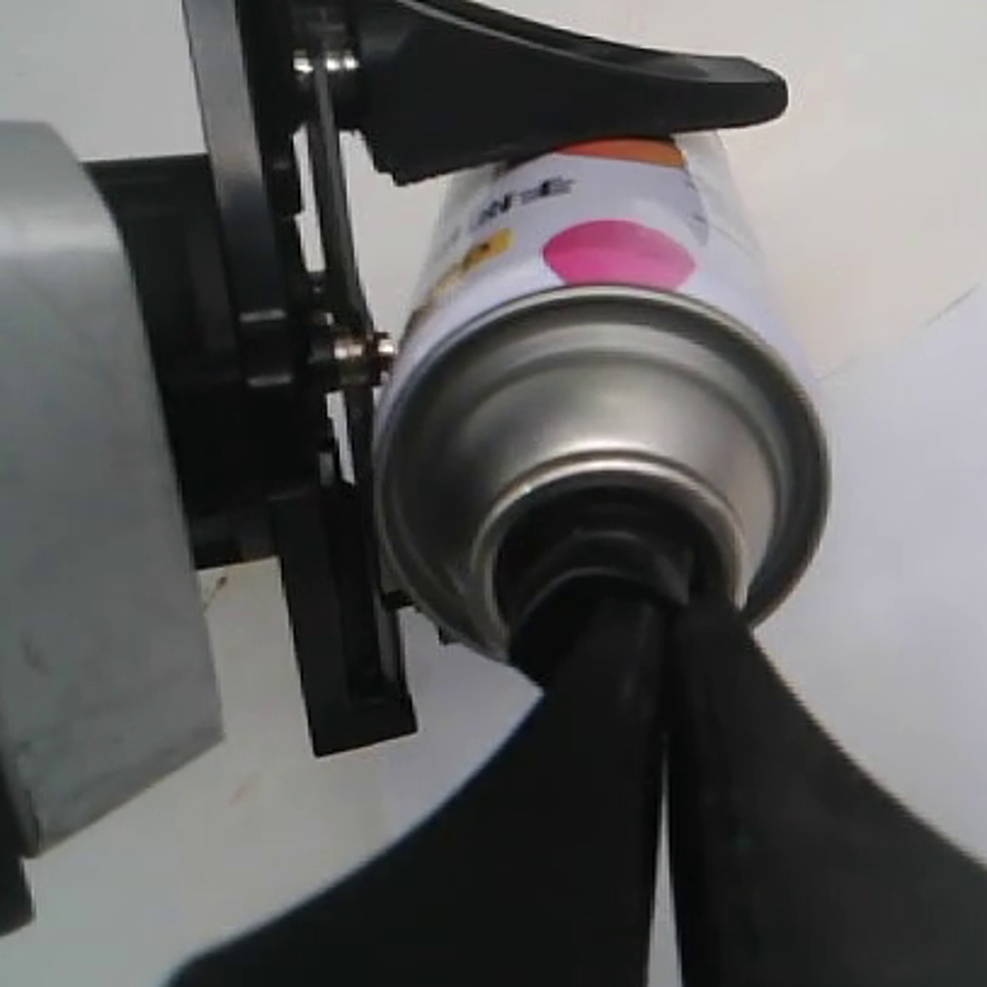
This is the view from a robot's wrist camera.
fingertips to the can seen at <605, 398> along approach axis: 2.8 cm
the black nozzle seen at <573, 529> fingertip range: 2.5 cm
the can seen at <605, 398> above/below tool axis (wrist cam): up 2.8 cm
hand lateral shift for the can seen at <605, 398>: left 0.6 cm
